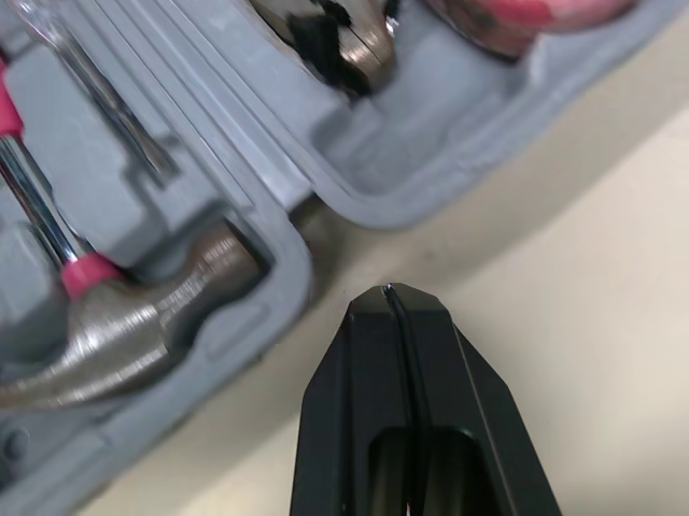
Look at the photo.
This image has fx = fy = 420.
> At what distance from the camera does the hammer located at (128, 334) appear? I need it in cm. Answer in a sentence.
The hammer located at (128, 334) has a depth from the camera of 9.1cm.
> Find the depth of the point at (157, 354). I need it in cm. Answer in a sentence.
Looking through the camera, the point at (157, 354) is about 9.0cm away.
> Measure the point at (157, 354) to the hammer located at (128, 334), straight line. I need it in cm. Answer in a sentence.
The 3D distance between the point at (157, 354) and the hammer located at (128, 334) comes to 0.8cm.
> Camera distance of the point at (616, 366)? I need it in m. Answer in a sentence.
From where the picture was taken, the point at (616, 366) is about 0.090m away.
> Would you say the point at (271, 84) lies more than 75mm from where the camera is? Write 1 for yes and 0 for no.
1
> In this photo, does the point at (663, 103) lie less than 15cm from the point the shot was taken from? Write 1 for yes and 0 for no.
1
